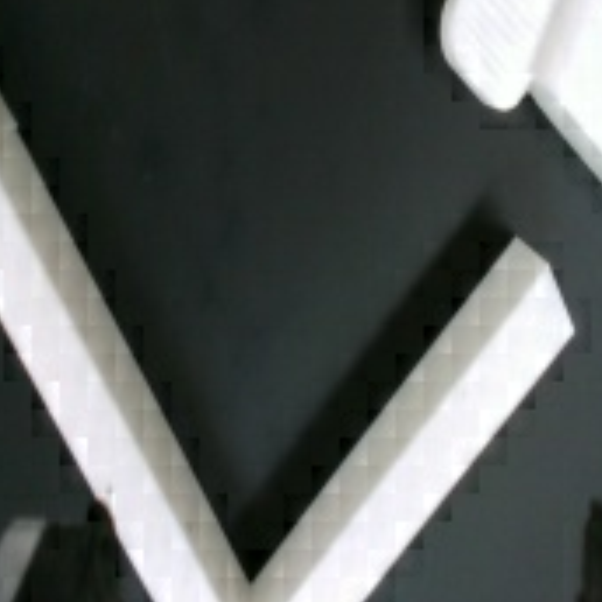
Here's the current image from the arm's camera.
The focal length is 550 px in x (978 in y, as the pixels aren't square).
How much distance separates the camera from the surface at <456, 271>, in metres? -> 0.248 metres or so.
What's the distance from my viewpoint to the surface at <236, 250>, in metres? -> Roughly 0.242 metres from the viewpoint.
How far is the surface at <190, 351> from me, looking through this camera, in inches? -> I'd estimate 9.7 inches.
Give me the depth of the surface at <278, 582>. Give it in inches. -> Roughly 9.6 inches from the viewpoint.
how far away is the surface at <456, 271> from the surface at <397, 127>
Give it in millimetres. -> It's about 46 millimetres.
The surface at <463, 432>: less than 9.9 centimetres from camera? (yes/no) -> No
